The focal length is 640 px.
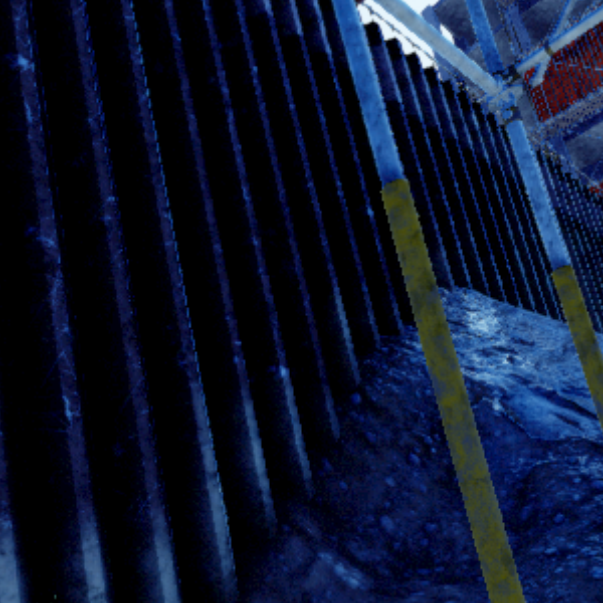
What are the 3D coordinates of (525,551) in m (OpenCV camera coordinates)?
(1.35, 1.55, 3.99)

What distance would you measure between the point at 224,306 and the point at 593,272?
35.2 feet

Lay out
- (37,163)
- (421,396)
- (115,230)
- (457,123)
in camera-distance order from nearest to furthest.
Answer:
(37,163) → (115,230) → (421,396) → (457,123)

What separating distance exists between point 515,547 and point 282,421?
182 cm

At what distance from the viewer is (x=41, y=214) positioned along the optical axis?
394 centimetres

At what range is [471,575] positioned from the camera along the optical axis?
3904 mm

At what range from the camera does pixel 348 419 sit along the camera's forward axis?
554 cm

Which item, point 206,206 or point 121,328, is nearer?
point 121,328

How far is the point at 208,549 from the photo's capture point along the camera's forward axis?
385 cm

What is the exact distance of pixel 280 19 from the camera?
25.7ft

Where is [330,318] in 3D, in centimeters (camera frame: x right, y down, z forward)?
(22, 20, 610)

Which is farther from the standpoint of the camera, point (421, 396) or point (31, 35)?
point (421, 396)

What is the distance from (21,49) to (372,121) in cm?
308

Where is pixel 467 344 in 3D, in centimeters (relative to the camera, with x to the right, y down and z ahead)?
(158, 50, 681)

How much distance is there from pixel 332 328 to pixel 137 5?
10.6 ft

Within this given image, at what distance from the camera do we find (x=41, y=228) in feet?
12.8

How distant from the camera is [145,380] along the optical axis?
4.12 m

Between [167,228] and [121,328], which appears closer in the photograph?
[121,328]

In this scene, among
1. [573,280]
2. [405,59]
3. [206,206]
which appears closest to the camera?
[573,280]

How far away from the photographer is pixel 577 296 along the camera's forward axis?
134 inches

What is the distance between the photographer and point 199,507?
3958mm

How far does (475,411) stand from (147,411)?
2.86 meters

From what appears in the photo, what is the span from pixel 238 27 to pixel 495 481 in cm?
486
